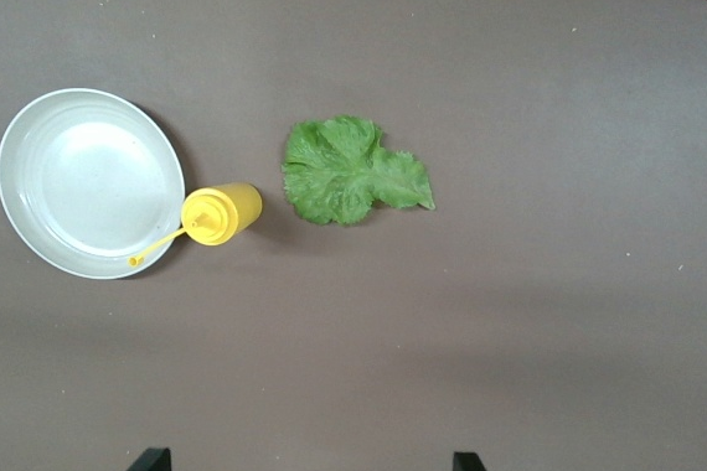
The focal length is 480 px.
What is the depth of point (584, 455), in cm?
60.9
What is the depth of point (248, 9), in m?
0.48
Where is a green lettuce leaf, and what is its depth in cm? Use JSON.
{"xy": [337, 167], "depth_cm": 51.0}
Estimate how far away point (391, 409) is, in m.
0.59
